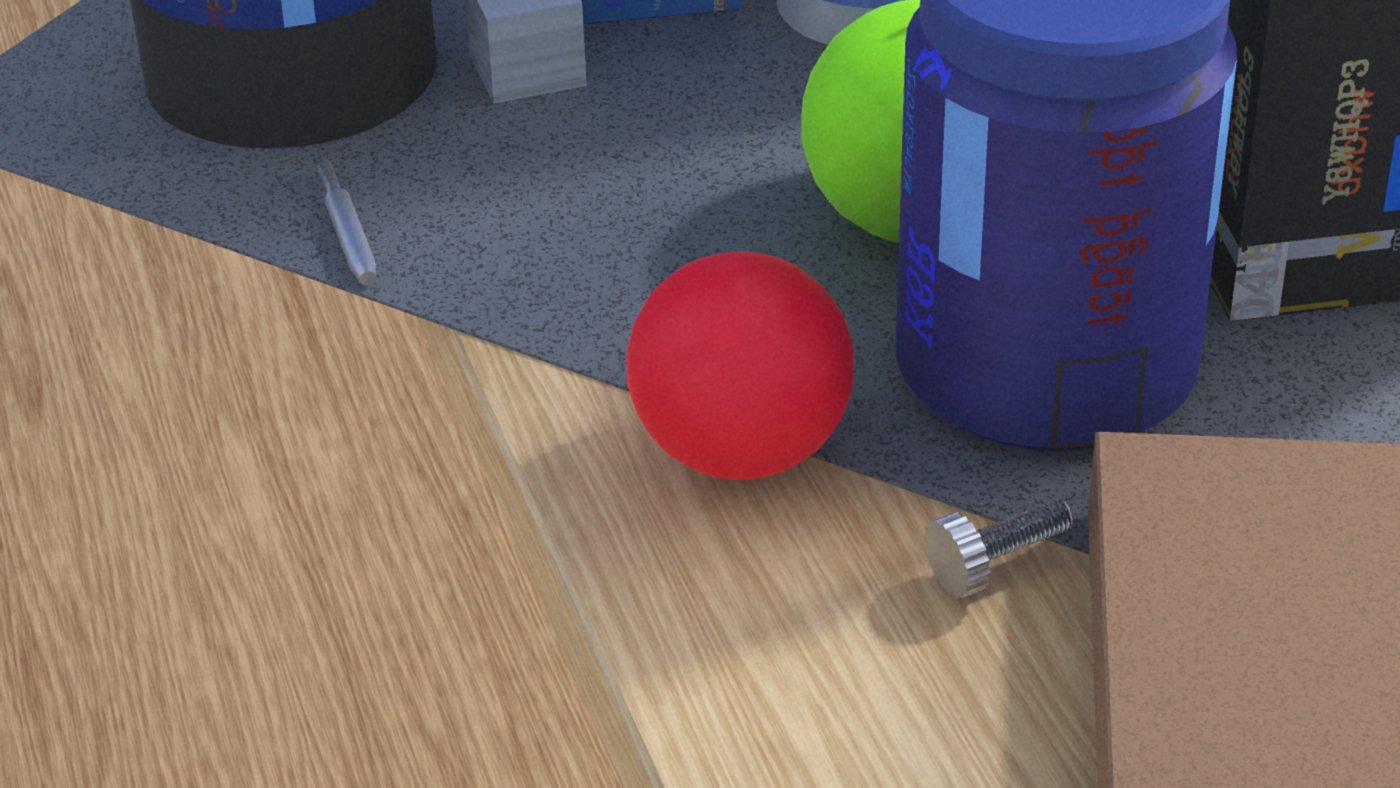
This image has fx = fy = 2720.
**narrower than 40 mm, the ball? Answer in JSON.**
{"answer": false}

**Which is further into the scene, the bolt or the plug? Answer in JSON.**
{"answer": "plug"}

